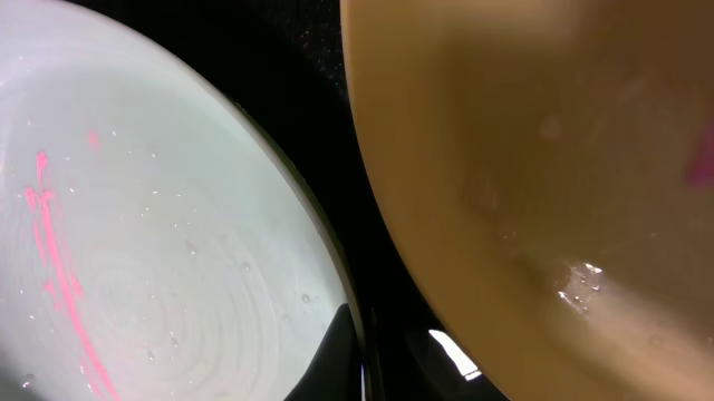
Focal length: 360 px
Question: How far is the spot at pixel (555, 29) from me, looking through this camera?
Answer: 71 millimetres

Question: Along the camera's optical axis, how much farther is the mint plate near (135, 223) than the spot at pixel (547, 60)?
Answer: 50 millimetres

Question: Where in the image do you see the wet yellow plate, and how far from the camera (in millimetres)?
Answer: (536, 145), 78 millimetres

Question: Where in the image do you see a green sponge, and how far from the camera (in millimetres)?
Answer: The camera can't see the green sponge from here.

